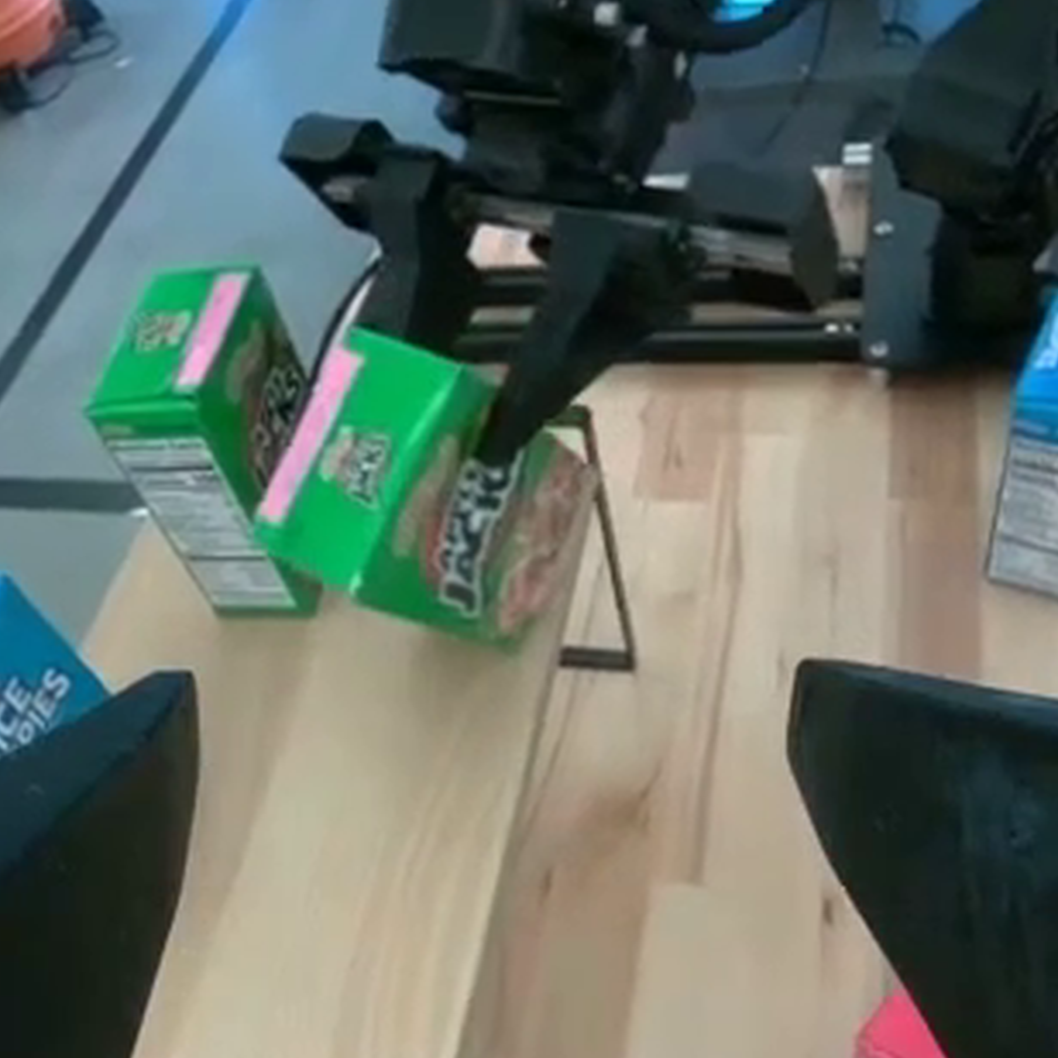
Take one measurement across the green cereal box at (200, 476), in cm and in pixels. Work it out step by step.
Actual size: about 12.4 cm
Endpoints: (188, 269), (208, 595)
Size in pixels = sqrt((208 - 188)^2 + (595 - 269)^2) = 327 px
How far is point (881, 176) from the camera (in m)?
0.707
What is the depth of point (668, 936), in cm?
47.1
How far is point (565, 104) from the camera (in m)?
0.324
